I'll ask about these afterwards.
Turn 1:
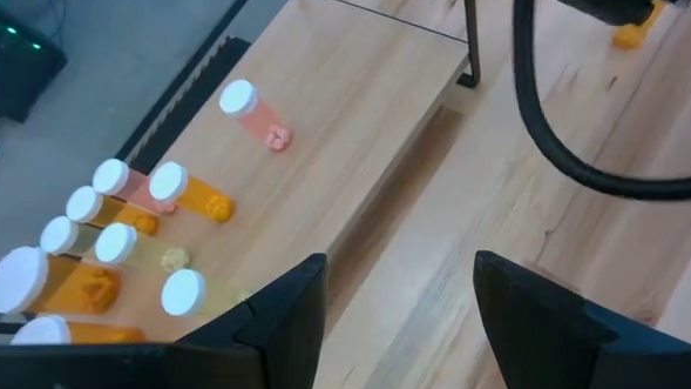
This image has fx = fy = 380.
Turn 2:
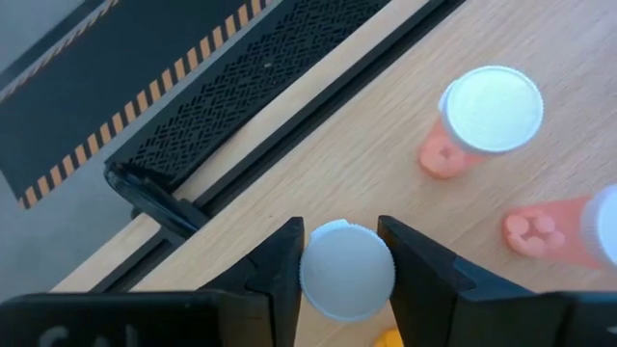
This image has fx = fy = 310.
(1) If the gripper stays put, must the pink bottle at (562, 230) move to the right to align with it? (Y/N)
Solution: N
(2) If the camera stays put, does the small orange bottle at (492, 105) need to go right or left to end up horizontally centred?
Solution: Left
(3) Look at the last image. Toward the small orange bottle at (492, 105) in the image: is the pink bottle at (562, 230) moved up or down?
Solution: Up
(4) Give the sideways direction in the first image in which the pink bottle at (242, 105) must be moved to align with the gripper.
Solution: Right
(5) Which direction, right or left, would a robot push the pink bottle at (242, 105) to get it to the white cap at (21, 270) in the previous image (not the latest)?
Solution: Left
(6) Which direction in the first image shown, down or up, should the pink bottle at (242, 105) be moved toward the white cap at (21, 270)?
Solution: Down
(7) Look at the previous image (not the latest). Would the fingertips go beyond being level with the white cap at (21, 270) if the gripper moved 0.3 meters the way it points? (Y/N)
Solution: Y
